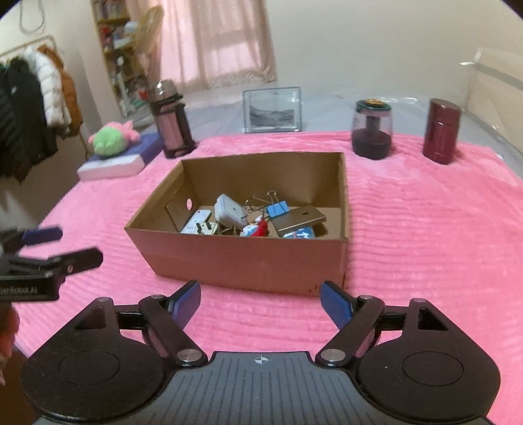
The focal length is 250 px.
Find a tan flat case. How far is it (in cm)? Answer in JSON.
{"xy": [301, 216], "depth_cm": 45.3}
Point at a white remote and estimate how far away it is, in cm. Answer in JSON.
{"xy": [198, 221], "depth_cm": 51.7}
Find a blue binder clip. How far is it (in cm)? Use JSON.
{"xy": [277, 209], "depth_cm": 48.2}
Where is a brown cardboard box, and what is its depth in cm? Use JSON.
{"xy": [248, 258], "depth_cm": 31.9}
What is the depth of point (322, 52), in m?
1.068
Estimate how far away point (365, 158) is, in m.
0.633
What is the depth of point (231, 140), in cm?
81.1
